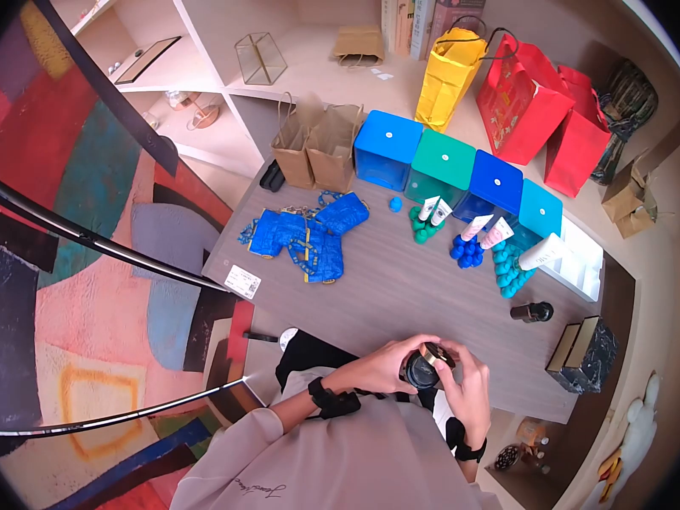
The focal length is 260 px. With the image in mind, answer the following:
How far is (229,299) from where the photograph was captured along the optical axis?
3.038 ft

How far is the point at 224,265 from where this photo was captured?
1.855 feet

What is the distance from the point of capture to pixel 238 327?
105.1 centimetres

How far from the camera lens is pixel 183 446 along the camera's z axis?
479mm

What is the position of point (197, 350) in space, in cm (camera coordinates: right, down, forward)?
(-47.8, 32.4, 74.3)

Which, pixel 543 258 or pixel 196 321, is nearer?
pixel 543 258

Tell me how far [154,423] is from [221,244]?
0.55 m

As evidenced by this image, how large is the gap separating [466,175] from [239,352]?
1.12 m

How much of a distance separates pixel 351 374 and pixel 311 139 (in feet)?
1.39

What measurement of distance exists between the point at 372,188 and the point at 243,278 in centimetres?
35.3

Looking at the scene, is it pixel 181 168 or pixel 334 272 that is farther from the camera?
pixel 181 168

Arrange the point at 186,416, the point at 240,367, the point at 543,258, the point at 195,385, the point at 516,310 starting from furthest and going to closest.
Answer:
the point at 240,367 → the point at 195,385 → the point at 186,416 → the point at 516,310 → the point at 543,258

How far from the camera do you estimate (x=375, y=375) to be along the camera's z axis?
1.193 ft

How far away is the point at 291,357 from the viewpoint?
0.70 metres

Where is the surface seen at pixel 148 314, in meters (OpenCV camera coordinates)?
(-0.480, 0.151, 0.512)

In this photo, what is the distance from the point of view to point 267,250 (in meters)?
0.54

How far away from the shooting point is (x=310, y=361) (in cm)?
67.7

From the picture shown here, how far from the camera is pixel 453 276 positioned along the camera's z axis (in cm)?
51.7

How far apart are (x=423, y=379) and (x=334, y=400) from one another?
6.06 inches

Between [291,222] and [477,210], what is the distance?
431 mm

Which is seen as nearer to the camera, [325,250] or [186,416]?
[325,250]

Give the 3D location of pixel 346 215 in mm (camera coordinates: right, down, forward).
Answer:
(13, -82, 535)

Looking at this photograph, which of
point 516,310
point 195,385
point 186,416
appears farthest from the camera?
point 195,385
